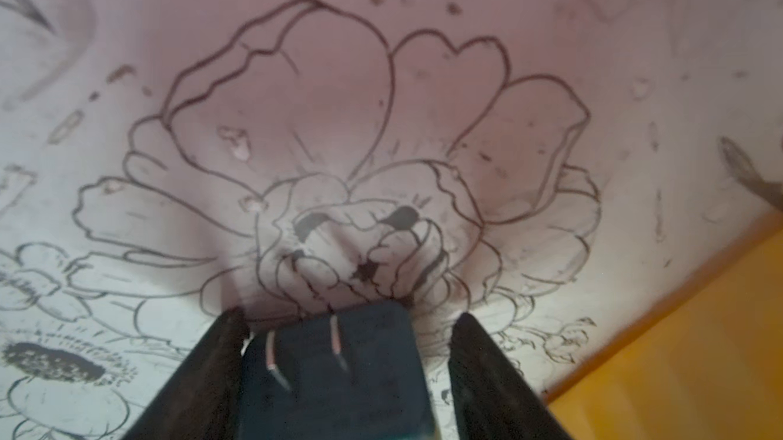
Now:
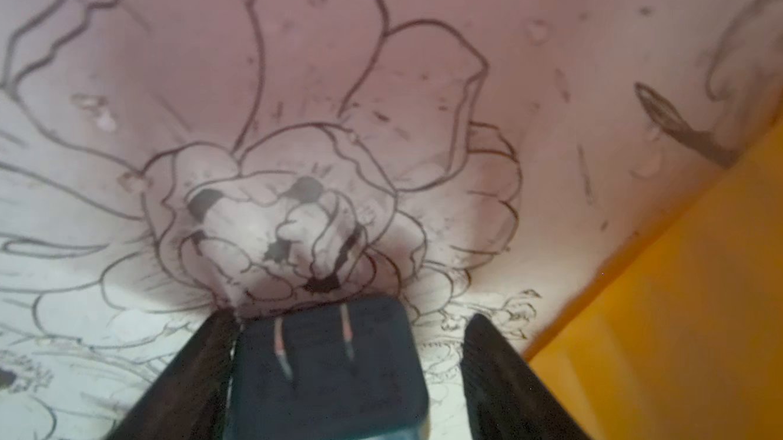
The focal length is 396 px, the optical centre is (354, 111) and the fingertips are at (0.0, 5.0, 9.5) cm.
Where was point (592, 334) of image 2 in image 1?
[645, 364]
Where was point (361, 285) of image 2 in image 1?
[433, 305]
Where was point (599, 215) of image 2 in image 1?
[665, 253]
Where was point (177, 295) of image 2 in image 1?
[266, 306]
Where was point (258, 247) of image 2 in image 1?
[348, 267]
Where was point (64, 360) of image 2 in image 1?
[150, 359]
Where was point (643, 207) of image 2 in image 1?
[707, 248]
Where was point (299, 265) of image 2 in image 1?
[381, 284]
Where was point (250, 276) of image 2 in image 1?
[334, 293]
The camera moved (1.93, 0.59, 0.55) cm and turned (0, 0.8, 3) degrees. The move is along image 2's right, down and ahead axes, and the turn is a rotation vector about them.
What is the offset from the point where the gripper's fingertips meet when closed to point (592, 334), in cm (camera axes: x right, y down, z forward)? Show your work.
Same point in image 1: (645, 364)
Lens distortion: small
Corrected for the turn = (645, 364) rotated by (0, -0.8, -3) degrees = (649, 346)
Shift in x = 649 - 592 = 57 px
Pixels from centre = 649 - 354 = 295 px
Depth = (focal length * move right - pixels from centre * move ahead) / shift = (396 * 1.93 - 295 * 0.55) / 57 = (764.28 - 162.25) / 57 = 602.03 / 57 = 10.6 cm
Right of the camera: about 6.4 cm
Down from the camera: about 5.6 cm
Offset = (right, down, depth) - fingertips = (6.4, 5.6, 10.6) - (0.0, 5.0, 9.5) = (6.4, 0.6, 1.1) cm
Between the fingers? no
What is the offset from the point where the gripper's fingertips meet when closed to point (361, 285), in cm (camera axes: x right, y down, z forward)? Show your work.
Same point in image 1: (433, 305)
Lens distortion: small
Corrected for the turn = (433, 305) rotated by (0, -0.8, -3) degrees = (437, 300)
Shift in x = 437 - 361 = 76 px
Pixels from centre = 437 - 354 = 83 px
Depth = (focal length * move right - pixels from centre * move ahead) / shift = (396 * 1.93 - 83 * 0.55) / 76 = (764.28 - 45.65) / 76 = 718.63 / 76 = 9.5 cm
Right of the camera: about 0.2 cm
Down from the camera: about 3.9 cm
Offset = (right, down, depth) - fingertips = (0.2, 3.9, 9.5) - (0.0, 5.0, 9.5) = (0.2, -1.1, 0.0) cm
Between the fingers? maybe
